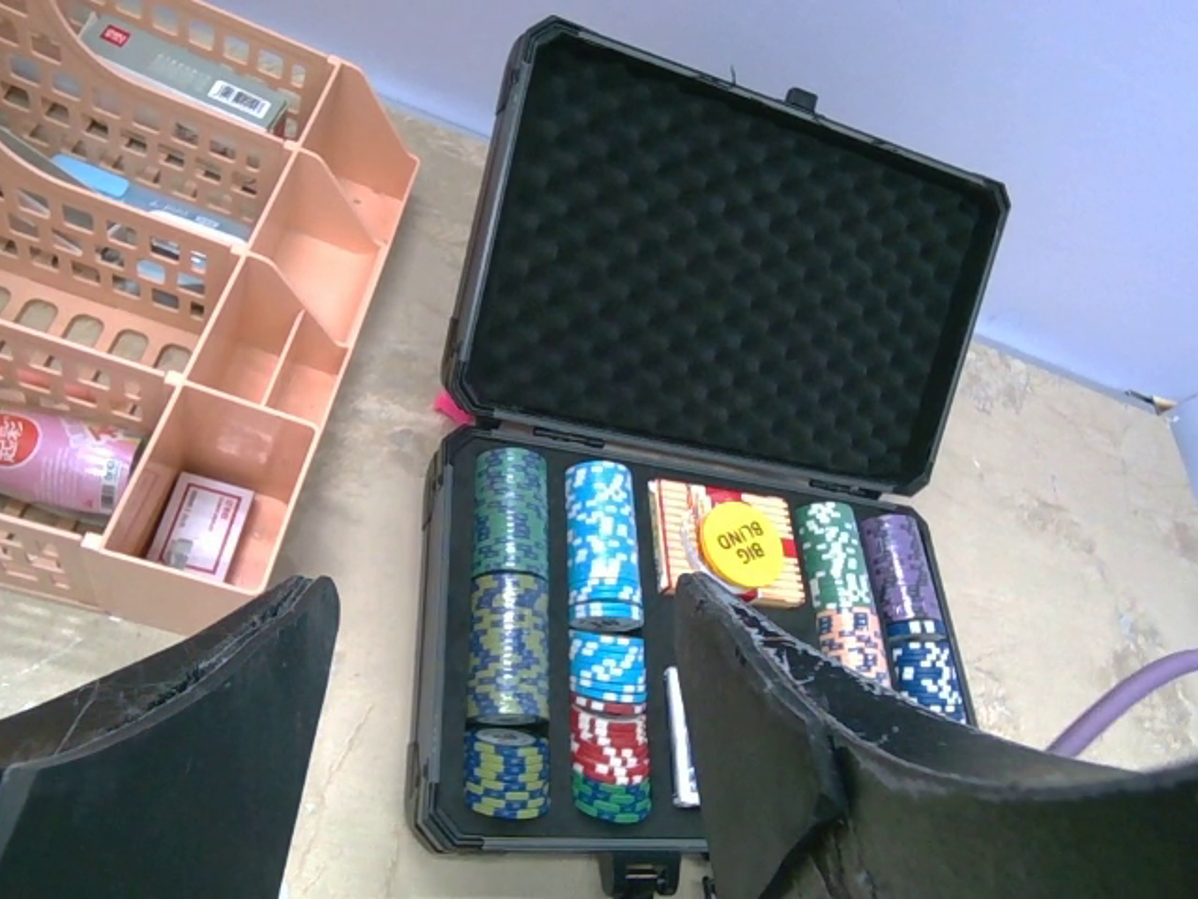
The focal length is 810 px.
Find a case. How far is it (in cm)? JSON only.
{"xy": [727, 261], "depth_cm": 48.2}
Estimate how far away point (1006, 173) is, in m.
0.633
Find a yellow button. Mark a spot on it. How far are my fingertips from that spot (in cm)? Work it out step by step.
Where the fingertips would meet: at (501, 593), depth ≈ 14.8 cm
Yellow button: at (744, 553), depth ≈ 43.3 cm
Ahead = object depth − fingertip depth = 43.3 − 14.8 = 28.5 cm
Right of the fingertips ≈ 11.6 cm
Down from the fingertips ≈ 2.7 cm
Straight-line distance = √(ahead² + right² + down²) = √(28.5² + 11.6² + 2.7²) = 30.9 cm
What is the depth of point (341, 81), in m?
0.480
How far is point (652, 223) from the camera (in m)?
0.462
